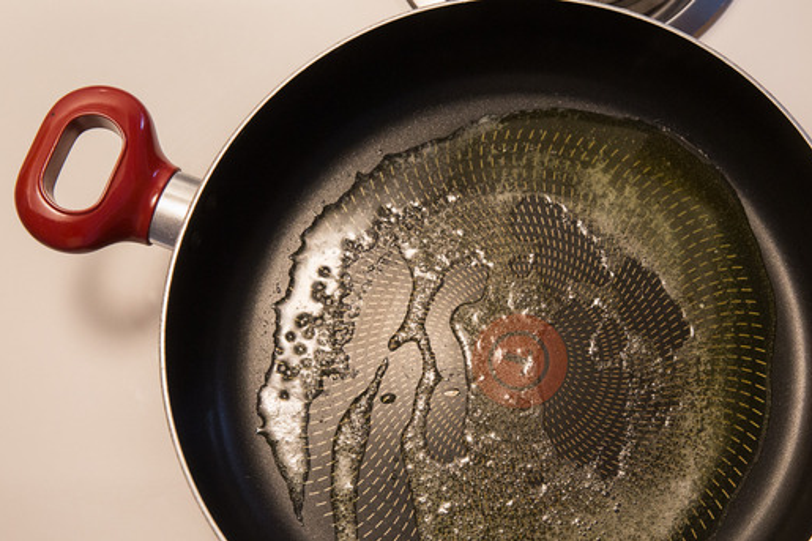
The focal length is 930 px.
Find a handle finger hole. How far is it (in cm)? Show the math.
Position in the image: (82, 163)
Opposite edges: (60, 208), (104, 117)
Size in the image = sqrt((104 - 60)^2 + (208 - 117)^2) = 101 px
True size: about 4.6 cm
Distance from the camera = focal length * true size / size in the image = 930 * 4.6 / 101 = 42.4 cm
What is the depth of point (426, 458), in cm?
42.2
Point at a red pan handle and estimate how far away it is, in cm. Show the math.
Position in the image: (120, 188)
Opposite edges: (62, 249), (126, 93)
Size in the image = sqrt((126 - 62)^2 + (249 - 93)^2) = 169 px
True size: about 6.8 cm
Distance from the camera = focal length * true size / size in the image = 930 * 6.8 / 169 = 37.4 cm
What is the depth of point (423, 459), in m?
0.422
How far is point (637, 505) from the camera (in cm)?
42.0
